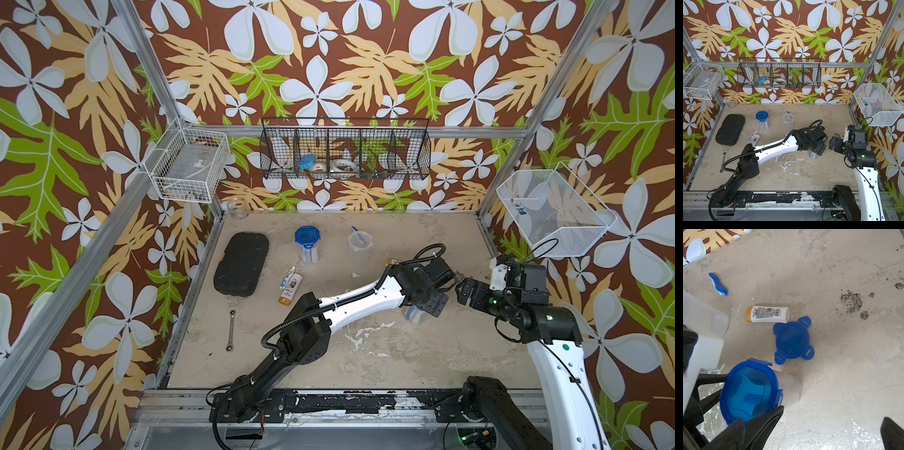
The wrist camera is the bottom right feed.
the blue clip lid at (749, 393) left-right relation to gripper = left
